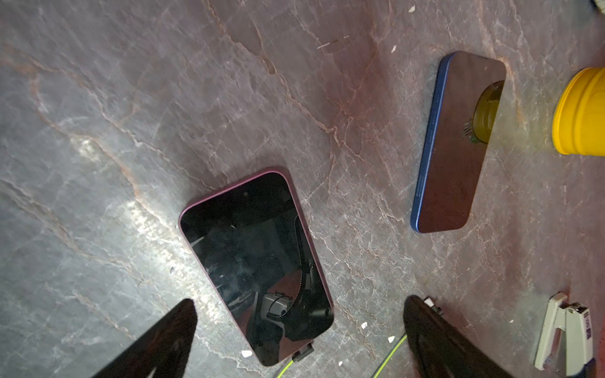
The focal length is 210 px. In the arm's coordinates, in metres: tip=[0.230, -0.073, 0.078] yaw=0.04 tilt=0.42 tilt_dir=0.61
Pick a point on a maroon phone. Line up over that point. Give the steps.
Maroon phone: at (255, 262)
Spot straight below the gripper: (270, 242)
Gap right in the image ≈ -0.012 m
Gap up in the image ≈ -0.014 m
Image right, in the arm's axes = (cos(yaw), sin(yaw)) = (cos(0.04), sin(0.04)) = (0.999, 0.040)
Image up, in the arm's axes = (-sin(yaw), cos(yaw)) = (-0.040, 0.999)
Move = gap right × image right + gap up × image up = -0.012 × (0.999, 0.040) + (-0.014) × (-0.040, 0.999) = (-0.011, -0.014) m
New position = tip + move = (0.230, -0.073) + (-0.011, -0.014) = (0.219, -0.087) m
Length of the move = √((-0.011)² + (-0.014)²) = 0.018 m
Already lined up (within 0.02 m)? 0.018 < 0.02, so yes
